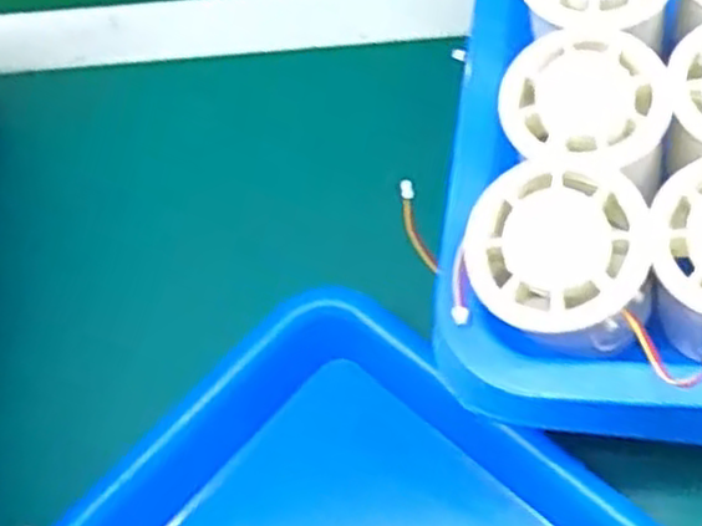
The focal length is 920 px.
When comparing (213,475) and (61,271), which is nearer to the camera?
(213,475)

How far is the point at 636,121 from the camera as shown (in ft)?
0.960

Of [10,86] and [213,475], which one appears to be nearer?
[213,475]

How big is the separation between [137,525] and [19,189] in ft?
0.607

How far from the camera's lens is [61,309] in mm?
489

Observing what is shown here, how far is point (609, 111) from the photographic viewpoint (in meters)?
0.296

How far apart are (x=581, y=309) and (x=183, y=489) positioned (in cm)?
19.5

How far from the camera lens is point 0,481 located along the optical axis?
1.490 feet

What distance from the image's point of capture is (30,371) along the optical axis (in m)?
0.475

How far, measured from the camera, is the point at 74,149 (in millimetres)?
505

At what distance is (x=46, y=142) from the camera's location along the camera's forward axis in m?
0.497

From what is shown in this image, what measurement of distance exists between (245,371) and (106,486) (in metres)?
0.065

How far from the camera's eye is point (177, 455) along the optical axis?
1.264 feet

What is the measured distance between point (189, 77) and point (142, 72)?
0.025 meters

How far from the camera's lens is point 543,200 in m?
0.280

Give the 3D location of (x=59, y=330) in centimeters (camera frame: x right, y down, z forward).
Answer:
(-13.4, 3.2, 48.8)

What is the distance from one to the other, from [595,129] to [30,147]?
30.3 cm

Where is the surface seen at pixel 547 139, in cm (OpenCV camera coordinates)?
(6.6, -4.1, 29.7)

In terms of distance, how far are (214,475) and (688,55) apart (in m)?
0.248

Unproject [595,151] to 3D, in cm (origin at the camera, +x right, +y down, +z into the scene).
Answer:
(8.1, -3.7, 29.1)
